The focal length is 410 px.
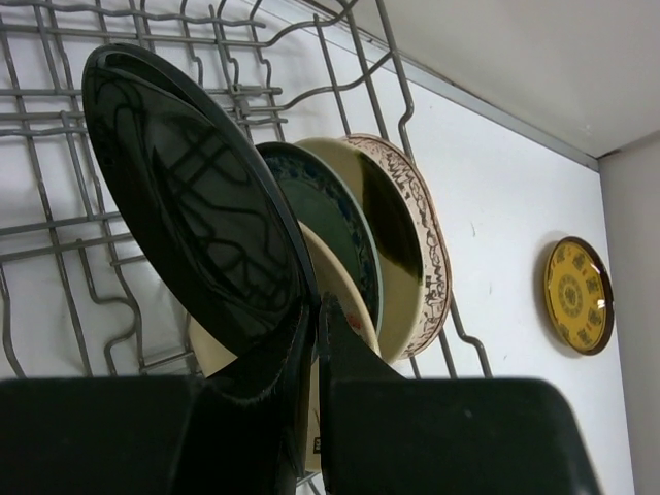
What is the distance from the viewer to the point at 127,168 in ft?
0.584

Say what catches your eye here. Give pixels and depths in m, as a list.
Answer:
- yellow plate [578, 295]: 0.526 m
- black plate [195, 196]: 0.168 m

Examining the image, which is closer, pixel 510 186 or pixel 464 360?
pixel 464 360

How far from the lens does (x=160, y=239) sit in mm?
194

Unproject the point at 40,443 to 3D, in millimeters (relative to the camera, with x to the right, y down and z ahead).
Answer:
(-22, 15, 30)

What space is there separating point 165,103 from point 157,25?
0.677 ft

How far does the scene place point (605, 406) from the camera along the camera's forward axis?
1.717 feet

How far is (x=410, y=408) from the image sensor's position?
0.032 metres

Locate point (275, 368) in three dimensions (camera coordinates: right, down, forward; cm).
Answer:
(-1.1, 2.4, 8.1)

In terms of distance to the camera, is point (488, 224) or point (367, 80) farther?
point (488, 224)

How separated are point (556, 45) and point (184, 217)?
455 mm

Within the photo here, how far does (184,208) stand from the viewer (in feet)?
0.575

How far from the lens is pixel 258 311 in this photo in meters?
0.183

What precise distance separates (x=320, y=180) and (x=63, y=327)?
178 mm

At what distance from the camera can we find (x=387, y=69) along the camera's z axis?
1.396ft

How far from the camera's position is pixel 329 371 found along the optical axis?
78 mm

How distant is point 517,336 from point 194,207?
0.404 m

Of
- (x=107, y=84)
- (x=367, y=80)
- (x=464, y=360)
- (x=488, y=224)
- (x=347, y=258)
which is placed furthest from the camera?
(x=488, y=224)
